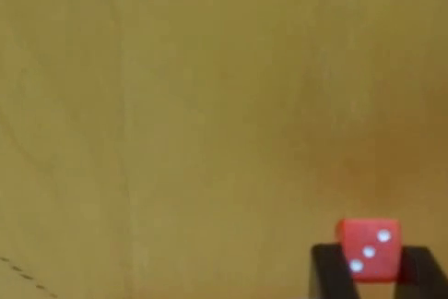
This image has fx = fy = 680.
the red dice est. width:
0.015 meters
